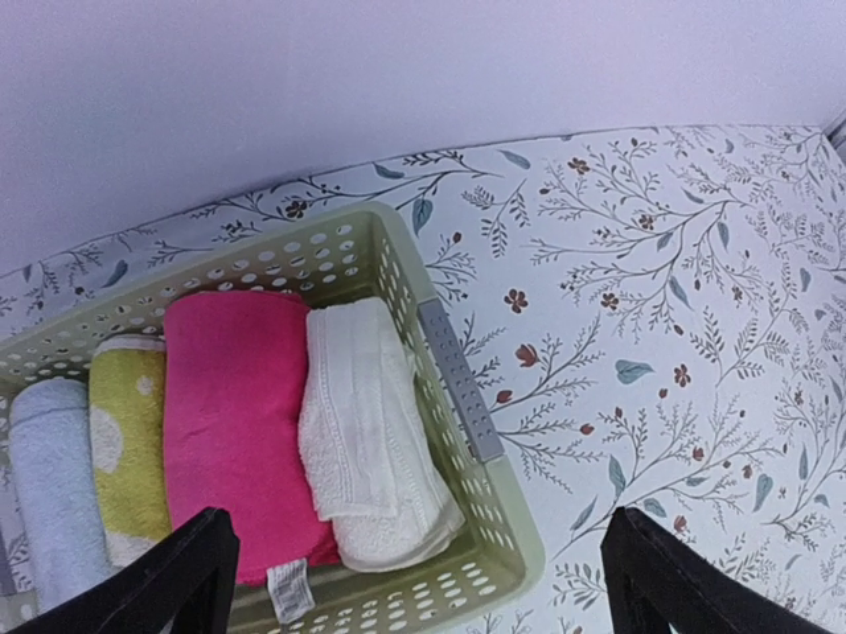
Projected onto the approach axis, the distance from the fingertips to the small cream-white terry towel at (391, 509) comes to 7.8 cm.
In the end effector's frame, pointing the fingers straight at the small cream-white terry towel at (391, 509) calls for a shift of 1.4 cm left and 8.5 cm down.
